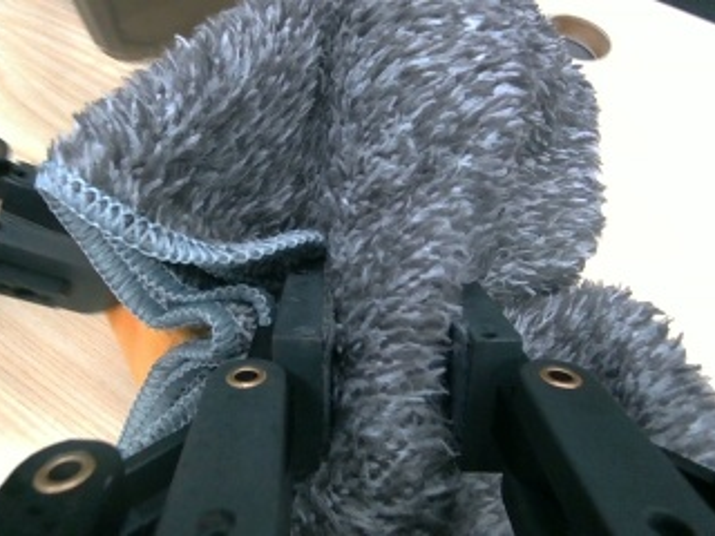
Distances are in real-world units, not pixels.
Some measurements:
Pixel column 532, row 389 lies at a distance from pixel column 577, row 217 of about 2 inches.
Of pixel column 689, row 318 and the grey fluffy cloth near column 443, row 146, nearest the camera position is the grey fluffy cloth near column 443, row 146.
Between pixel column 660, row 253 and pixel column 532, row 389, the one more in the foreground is pixel column 532, row 389.
